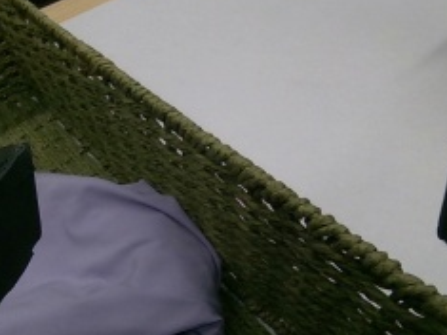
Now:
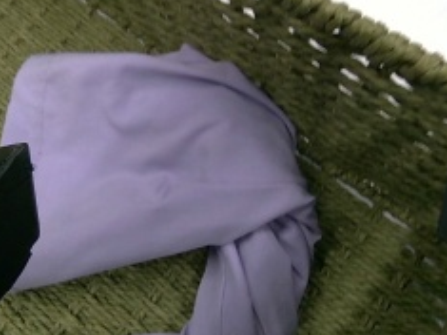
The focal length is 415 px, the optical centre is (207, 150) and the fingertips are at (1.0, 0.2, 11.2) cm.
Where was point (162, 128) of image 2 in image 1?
[107, 240]
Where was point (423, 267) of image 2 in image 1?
out of view
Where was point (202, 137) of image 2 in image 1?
[136, 251]
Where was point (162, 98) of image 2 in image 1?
[113, 216]
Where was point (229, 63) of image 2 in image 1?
[171, 197]
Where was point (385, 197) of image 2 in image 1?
out of view
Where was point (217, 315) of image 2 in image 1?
out of view
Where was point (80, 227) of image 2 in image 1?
[12, 314]
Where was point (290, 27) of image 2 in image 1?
[199, 161]
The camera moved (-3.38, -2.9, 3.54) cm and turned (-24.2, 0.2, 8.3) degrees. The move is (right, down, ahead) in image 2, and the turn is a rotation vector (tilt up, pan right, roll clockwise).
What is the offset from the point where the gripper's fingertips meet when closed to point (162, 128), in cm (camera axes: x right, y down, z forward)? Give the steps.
Same point in image 1: (107, 240)
Lens distortion: small
Without the rotation = (107, 240) rotated by (24.2, -0.2, -8.3) degrees = (107, 76)
Parallax in x = 107 - 162 = -55 px
Pixels from centre = 107 - 207 = -100 px
Depth = (focal length * move right - pixels from centre * move ahead) / parallax = (415 * (-3.38) - (-100) * 3.54) / (-55) = (-1402.7 - (-354)) / (-55) = -1048.7 / (-55) = 19.1 cm
Right of the camera = (x - centre x) * depth / focal length = (162 - 207) * 19.1 / 415 = -2.1 cm
Down from the camera = (y - centre y) * depth / focal length = (128 - 150) * 19.1 / 415 = -1.0 cm
From the fingertips = (right, down, depth) - fingertips = (-2.1, -1.0, 19.1) - (1.0, 0.2, 11.2) = (-3.1, -1.2, 7.9) cm
Between the fingers? no
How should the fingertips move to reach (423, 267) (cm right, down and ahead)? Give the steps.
Same point in image 1: out of view, so can't triangulate
Depth by eye: about 19.0 cm
Right of the camera = (x - centre x) * depth / focal length = (423 - 207) * 19.0 / 415 = 9.9 cm
Down from the camera = (y - centre y) * depth / focal length = (267 - 150) * 19.0 / 415 = 5.4 cm
From the fingertips = (right, down, depth) - fingertips = (9.9, 5.4, 19.0) - (1.0, 0.2, 11.2) = (8.9, 5.2, 7.8) cm
Between the fingers? no
